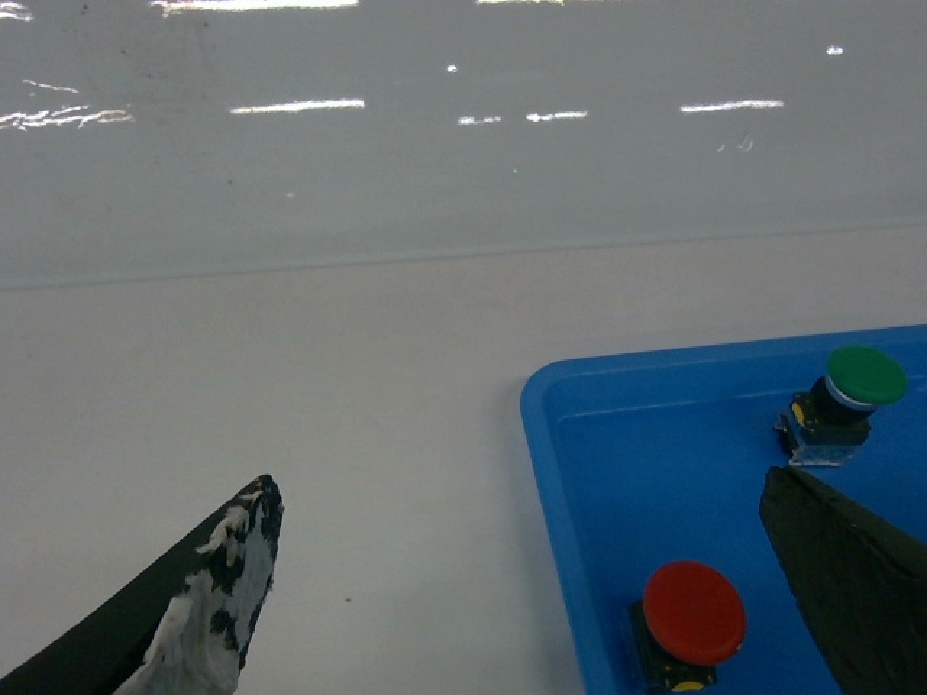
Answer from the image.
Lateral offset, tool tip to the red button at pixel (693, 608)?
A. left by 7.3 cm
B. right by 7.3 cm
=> B
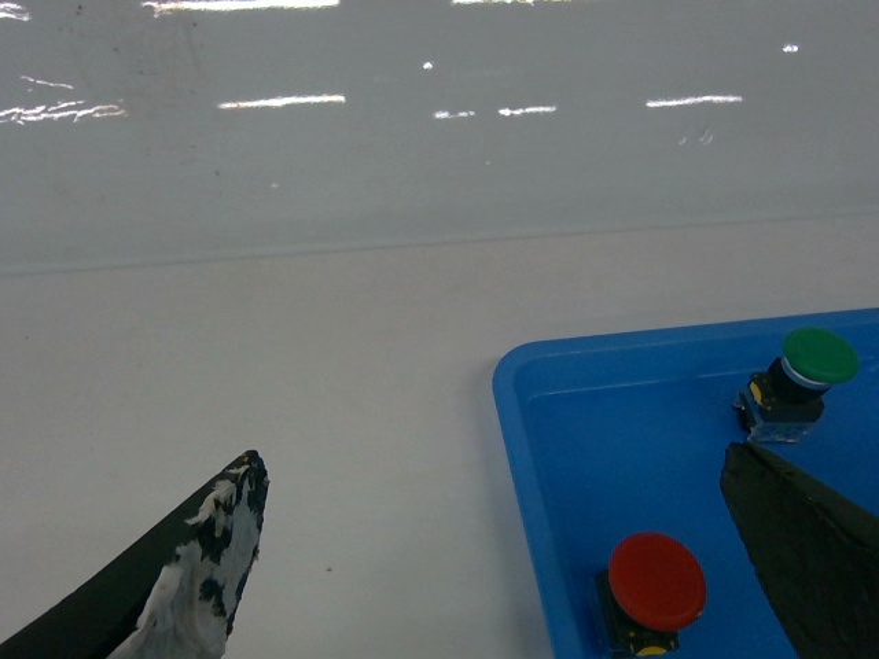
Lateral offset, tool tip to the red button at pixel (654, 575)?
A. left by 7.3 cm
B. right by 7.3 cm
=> B
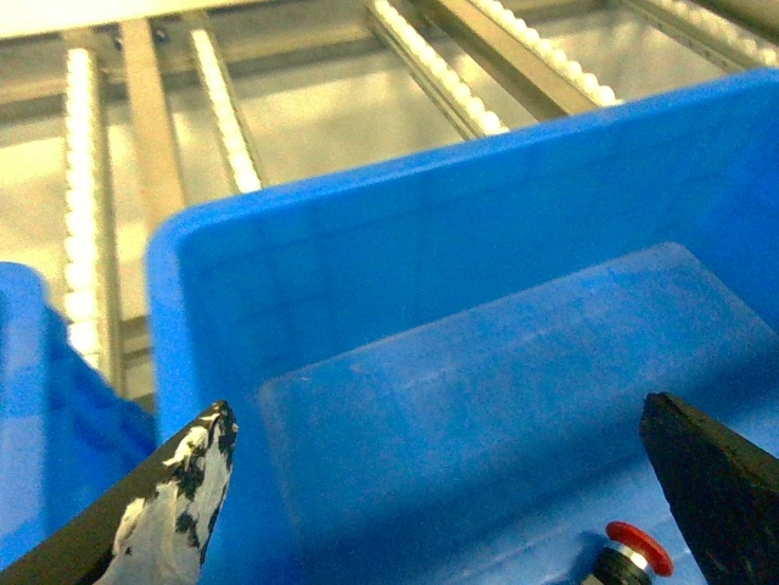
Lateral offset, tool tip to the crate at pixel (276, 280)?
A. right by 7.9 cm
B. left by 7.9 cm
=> B
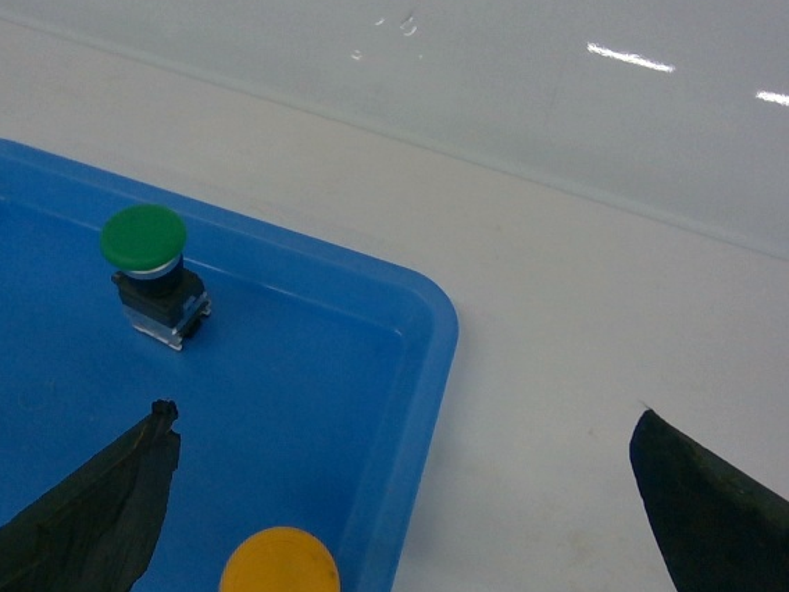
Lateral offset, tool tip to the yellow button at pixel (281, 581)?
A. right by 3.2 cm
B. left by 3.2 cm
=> B
